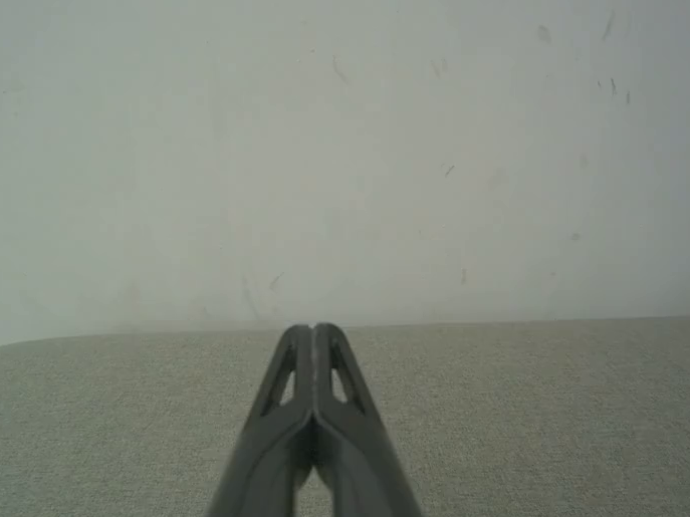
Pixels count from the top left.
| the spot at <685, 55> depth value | 47.8 centimetres. |
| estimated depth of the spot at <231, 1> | 43.3 centimetres. |
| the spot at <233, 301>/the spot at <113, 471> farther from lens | The spot at <233, 301>. |
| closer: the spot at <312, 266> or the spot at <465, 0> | The spot at <465, 0>. |
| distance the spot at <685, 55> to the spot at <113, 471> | 60.1 centimetres. |
